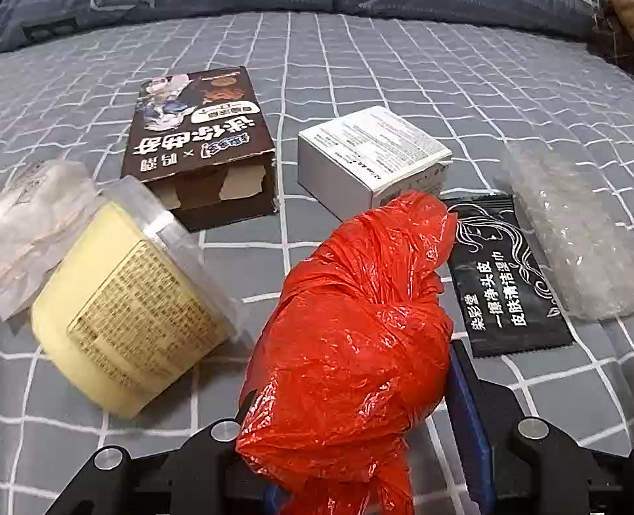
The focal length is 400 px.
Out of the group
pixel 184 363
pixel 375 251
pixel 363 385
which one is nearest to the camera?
pixel 363 385

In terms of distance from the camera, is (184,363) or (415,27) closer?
(184,363)

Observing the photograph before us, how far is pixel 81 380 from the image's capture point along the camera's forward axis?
4.82 inches

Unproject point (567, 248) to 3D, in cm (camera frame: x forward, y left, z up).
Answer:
(19.3, -13.8, 0.5)

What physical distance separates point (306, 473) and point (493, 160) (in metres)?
0.293

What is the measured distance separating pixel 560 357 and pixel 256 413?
16.4cm

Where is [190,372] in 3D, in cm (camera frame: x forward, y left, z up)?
(17.5, 6.0, -5.2)

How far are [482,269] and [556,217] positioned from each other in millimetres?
58

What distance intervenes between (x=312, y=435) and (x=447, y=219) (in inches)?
3.79

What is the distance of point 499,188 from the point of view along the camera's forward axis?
10.71 inches

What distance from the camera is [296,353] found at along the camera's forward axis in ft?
0.308

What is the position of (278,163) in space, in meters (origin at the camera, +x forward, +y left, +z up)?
(0.281, 0.028, 0.067)

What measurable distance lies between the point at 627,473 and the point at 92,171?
0.346 meters

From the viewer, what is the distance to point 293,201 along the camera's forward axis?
25.6 cm

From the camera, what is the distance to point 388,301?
113 mm

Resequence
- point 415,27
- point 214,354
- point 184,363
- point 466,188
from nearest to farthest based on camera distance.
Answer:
point 184,363 < point 214,354 < point 466,188 < point 415,27

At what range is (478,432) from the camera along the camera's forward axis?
7.5cm

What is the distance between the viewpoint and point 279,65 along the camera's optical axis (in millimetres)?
439

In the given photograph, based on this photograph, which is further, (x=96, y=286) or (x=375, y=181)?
(x=375, y=181)

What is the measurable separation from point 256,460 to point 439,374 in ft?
0.177

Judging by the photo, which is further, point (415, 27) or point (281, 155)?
point (415, 27)

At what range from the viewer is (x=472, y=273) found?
211 millimetres

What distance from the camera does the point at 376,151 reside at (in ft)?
0.750
